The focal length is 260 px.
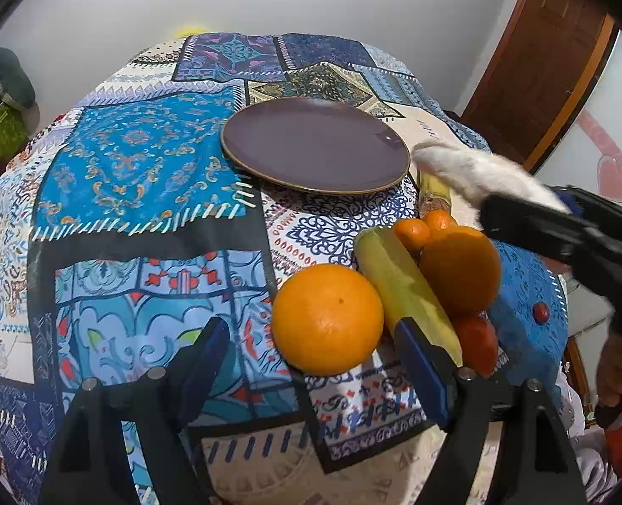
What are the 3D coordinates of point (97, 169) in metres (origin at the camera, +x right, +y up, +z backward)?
(-0.197, 0.076, -0.169)

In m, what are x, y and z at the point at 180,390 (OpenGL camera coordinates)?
(-0.040, -0.042, -0.064)

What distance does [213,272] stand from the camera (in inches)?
6.34

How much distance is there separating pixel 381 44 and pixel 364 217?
153.7cm

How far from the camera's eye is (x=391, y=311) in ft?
0.456

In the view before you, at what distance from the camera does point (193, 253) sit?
0.547 feet

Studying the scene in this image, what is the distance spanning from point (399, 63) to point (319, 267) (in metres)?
0.603

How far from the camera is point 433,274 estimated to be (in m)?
0.156

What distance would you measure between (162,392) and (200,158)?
201 mm

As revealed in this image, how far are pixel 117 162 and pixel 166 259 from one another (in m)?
0.124

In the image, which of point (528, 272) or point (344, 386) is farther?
point (528, 272)

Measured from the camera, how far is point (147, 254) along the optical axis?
15.8 cm

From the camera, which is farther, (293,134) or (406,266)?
(293,134)

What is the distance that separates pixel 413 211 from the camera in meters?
0.232

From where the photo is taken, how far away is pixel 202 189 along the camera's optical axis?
18.7 cm

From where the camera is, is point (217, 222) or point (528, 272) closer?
point (217, 222)

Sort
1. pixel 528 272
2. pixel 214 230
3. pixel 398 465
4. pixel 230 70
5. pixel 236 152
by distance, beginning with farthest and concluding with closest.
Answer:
pixel 230 70 → pixel 528 272 → pixel 236 152 → pixel 214 230 → pixel 398 465

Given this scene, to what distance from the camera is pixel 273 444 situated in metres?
0.109

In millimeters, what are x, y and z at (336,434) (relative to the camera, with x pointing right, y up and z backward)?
(14, -100, -117)

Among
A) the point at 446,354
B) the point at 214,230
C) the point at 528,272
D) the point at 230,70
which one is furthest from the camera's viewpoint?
the point at 230,70

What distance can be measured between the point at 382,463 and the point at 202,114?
0.371m

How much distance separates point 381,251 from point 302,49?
1.720 feet

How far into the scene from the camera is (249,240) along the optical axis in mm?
178
